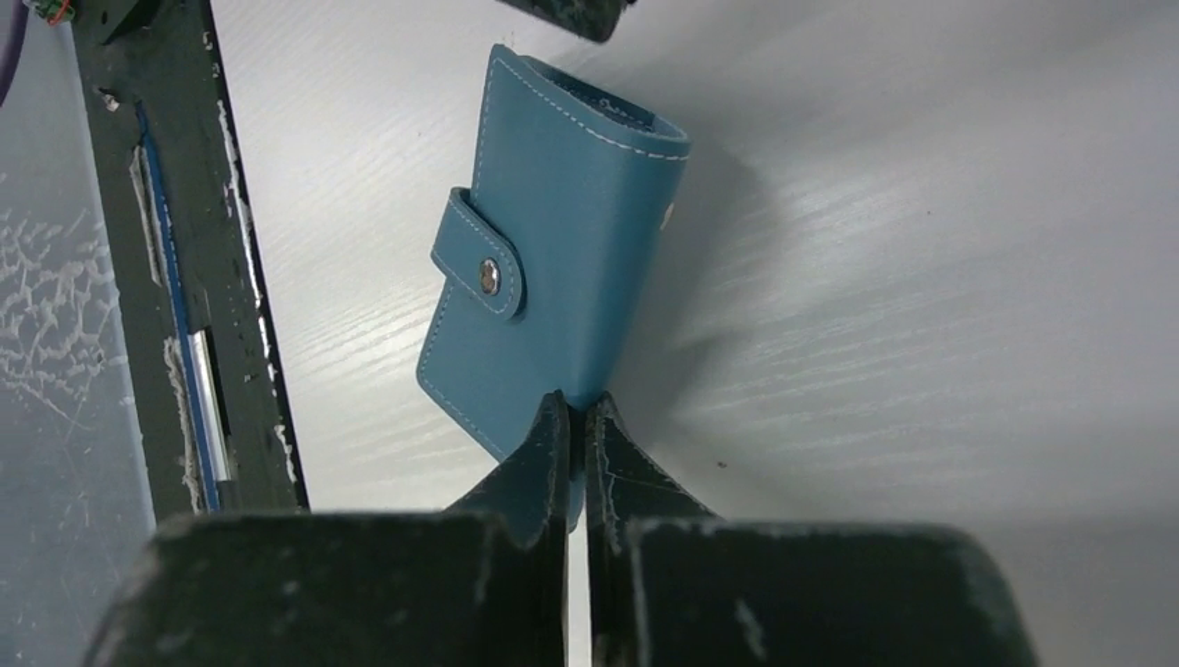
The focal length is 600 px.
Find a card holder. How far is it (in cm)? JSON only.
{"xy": [547, 239], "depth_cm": 13.2}
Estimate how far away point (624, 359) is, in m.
0.164
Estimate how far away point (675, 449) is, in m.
0.157
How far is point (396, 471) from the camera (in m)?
0.212
